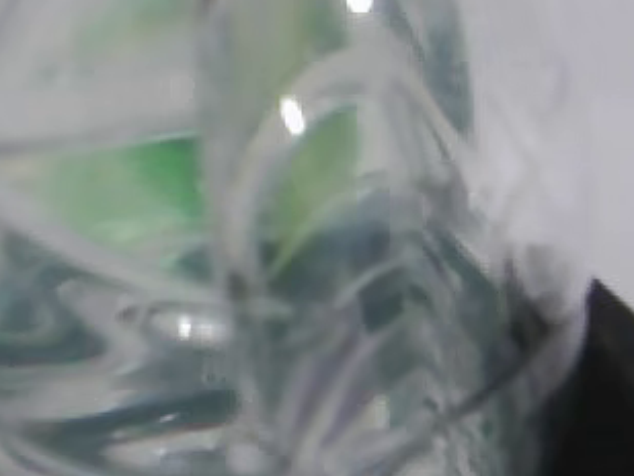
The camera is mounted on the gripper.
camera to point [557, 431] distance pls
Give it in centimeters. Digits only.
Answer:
10.5
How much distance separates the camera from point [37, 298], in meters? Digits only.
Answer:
0.112
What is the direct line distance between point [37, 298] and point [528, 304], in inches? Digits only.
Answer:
2.1
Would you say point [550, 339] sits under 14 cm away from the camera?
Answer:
Yes
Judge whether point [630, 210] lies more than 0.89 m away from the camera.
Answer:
No
